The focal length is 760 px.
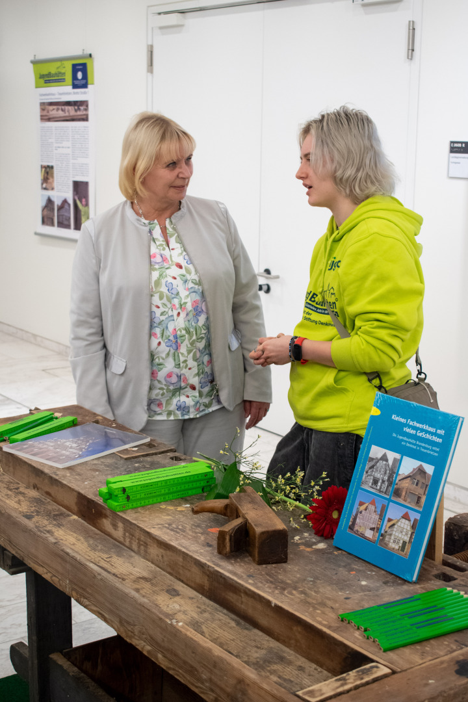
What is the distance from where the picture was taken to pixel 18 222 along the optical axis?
7.06 m

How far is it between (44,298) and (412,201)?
13.3 feet

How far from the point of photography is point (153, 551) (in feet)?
4.75

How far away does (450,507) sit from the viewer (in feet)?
11.7

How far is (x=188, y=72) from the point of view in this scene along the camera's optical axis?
186 inches

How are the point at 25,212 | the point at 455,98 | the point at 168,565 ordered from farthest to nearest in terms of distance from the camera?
the point at 25,212
the point at 455,98
the point at 168,565

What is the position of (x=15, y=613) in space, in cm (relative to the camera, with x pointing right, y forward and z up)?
(-76, 264, -91)

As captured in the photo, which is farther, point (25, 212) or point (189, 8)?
point (25, 212)

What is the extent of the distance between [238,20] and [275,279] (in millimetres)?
1482

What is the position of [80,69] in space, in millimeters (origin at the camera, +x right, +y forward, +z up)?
(-1203, 5980, 2206)

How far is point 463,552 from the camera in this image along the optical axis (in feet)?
5.77

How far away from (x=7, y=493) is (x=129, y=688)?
22.9 inches

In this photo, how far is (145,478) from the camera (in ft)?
5.37

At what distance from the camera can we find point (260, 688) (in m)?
1.03

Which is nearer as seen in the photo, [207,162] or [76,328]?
[76,328]

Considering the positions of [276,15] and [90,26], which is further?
[90,26]

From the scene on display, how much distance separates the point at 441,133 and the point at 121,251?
1900 mm

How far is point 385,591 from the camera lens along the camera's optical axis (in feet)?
4.18

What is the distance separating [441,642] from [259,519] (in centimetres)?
38

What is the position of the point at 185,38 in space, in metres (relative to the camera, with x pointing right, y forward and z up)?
(-0.30, 4.73, 1.94)

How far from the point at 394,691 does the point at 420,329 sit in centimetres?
96

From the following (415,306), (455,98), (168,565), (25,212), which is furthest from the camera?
(25,212)

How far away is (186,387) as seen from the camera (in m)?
2.29
